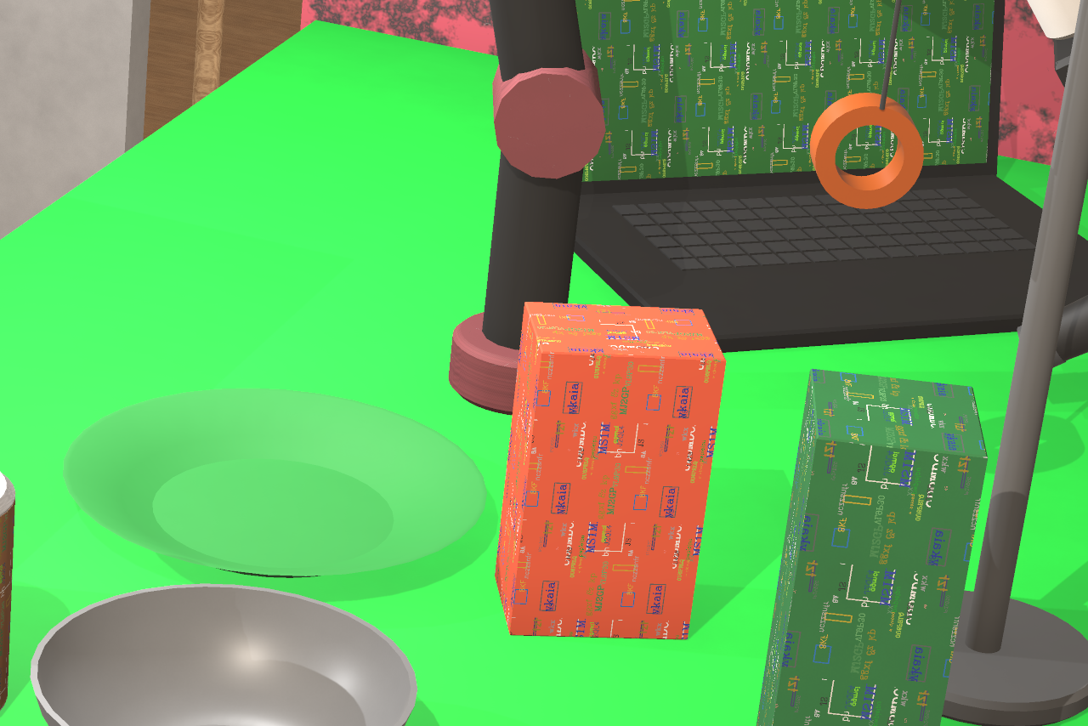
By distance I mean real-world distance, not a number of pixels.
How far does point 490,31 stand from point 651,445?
3.013 feet

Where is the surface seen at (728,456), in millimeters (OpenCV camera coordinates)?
(103, 52, 1729)

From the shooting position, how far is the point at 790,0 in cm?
208.8

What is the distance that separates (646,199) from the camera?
2.06 m

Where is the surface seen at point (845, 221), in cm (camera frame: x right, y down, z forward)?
(20.1, -9.5, 206.1)

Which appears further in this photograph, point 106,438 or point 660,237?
point 660,237

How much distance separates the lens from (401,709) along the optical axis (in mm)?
1355

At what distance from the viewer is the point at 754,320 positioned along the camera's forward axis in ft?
6.18

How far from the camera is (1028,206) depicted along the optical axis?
6.978 feet

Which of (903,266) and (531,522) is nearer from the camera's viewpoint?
(531,522)

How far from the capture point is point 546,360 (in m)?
1.45

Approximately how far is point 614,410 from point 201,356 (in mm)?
388

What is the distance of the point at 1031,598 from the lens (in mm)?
1606

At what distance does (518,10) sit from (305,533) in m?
0.31

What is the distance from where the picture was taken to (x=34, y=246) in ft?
6.25

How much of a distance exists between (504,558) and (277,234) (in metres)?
0.49

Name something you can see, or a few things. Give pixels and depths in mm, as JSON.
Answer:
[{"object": "box", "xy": [608, 470], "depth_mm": 1480}]

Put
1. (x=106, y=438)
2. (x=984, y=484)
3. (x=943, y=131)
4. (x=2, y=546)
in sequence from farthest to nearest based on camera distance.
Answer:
(x=943, y=131) → (x=984, y=484) → (x=106, y=438) → (x=2, y=546)
